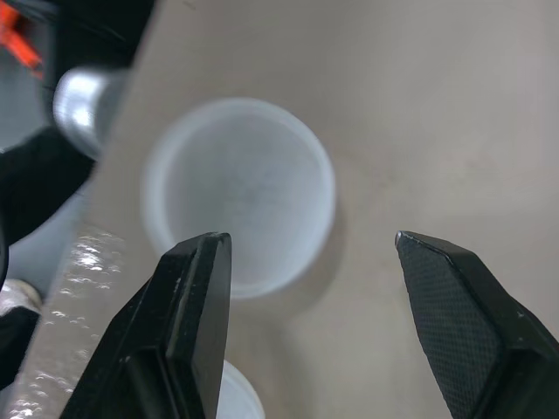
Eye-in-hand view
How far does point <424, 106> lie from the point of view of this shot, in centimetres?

11

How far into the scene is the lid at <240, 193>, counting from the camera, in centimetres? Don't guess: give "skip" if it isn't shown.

12

